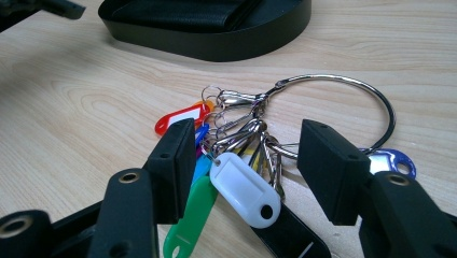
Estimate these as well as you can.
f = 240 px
the white tag located at (249, 195) len: 4.2 centimeters
width of the white tag located at (249, 195) in scene: 2.0 centimeters
lens-to-white tag located at (249, 195) distance: 11.7 centimeters
